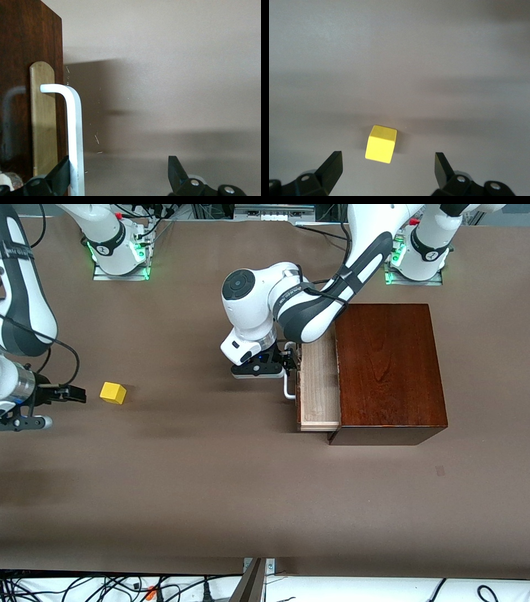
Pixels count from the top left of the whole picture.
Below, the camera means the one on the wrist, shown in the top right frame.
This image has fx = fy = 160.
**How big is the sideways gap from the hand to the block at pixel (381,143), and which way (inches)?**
left: 0.9 inches

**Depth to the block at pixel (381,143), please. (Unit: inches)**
approximately 11.4 inches

